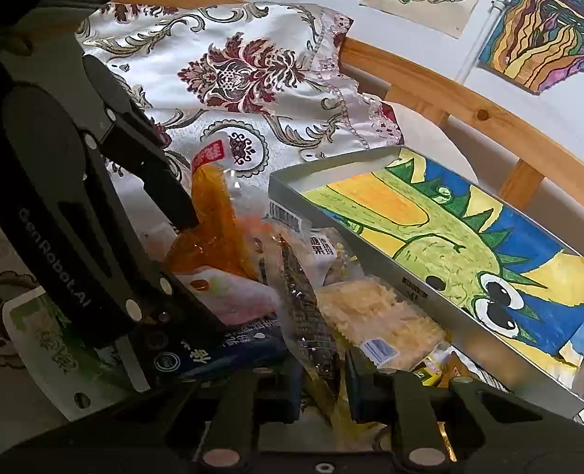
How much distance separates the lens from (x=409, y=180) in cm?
46.1

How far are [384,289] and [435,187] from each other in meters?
0.26

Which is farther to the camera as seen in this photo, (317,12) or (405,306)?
(317,12)

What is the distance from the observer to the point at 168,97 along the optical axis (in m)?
0.41

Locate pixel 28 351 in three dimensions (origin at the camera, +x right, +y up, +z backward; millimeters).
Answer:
(-112, -44, -111)

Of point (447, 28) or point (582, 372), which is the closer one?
point (582, 372)

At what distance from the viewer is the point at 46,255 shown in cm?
7.8

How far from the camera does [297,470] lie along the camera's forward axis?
0.05 meters

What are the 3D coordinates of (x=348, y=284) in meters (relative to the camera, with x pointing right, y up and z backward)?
(0.039, -0.033, -0.240)

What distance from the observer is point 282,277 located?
0.17m

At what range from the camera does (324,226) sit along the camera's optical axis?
0.989 ft

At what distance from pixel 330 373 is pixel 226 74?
45.2cm

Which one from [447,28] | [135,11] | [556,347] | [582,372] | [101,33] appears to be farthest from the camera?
[447,28]

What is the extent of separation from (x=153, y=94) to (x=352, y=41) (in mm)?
412

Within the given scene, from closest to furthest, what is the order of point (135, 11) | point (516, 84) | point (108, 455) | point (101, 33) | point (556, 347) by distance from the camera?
point (108, 455) < point (556, 347) < point (101, 33) < point (135, 11) < point (516, 84)

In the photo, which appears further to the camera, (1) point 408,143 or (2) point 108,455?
(1) point 408,143

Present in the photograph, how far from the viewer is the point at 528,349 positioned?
0.789 ft

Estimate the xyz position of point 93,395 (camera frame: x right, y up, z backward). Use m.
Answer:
(-0.084, -0.062, -0.117)

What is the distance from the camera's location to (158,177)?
0.634 feet

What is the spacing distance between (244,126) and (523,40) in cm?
49.4

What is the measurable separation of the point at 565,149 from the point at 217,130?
18.32 inches

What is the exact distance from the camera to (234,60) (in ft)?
1.55

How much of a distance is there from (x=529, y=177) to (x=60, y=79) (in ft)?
1.76
